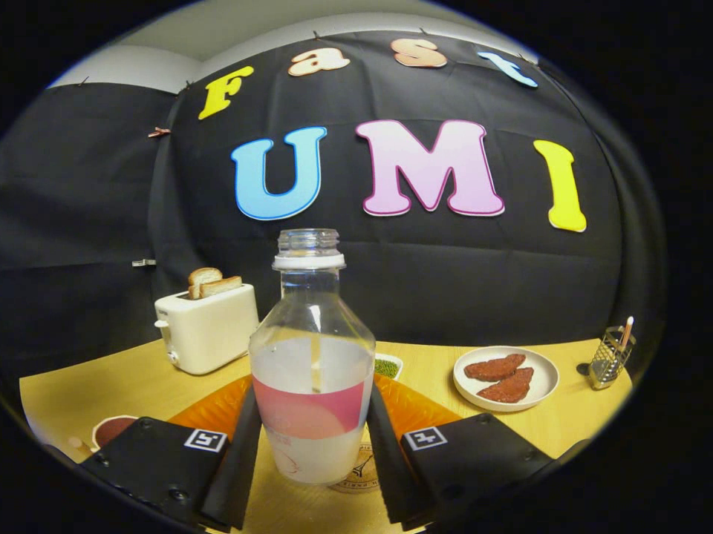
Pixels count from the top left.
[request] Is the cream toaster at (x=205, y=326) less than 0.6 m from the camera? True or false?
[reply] True.
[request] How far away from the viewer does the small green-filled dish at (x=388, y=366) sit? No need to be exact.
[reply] Around 0.42 m.
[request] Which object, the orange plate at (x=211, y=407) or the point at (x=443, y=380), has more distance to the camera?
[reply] The point at (x=443, y=380) is more distant.
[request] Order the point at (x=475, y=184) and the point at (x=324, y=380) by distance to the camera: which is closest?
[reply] The point at (x=324, y=380) is the nearer one.
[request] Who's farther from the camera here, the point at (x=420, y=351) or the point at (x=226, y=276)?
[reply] The point at (x=226, y=276) is further away.
